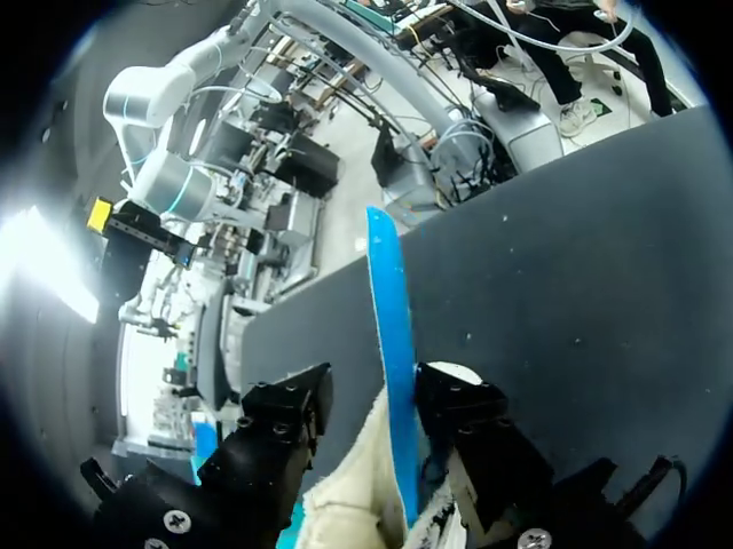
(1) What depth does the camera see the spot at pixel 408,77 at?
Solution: 23.0 inches.
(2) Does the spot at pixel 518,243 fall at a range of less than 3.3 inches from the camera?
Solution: No.
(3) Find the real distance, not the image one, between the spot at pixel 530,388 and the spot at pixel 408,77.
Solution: 34.6 inches.
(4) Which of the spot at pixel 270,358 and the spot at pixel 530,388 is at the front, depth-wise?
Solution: The spot at pixel 530,388.
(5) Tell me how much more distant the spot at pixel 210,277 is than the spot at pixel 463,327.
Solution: 137.8 inches.
